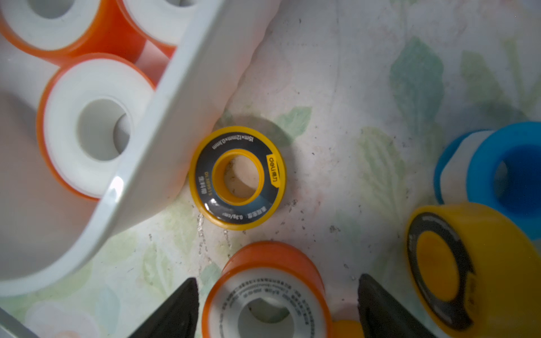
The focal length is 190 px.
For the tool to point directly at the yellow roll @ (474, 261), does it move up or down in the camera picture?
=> up
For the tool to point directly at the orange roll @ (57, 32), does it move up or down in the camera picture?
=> up
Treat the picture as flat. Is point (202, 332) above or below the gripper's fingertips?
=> below
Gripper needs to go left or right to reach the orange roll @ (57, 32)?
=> left
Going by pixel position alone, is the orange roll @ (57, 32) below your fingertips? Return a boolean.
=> false
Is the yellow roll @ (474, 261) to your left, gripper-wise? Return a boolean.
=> false
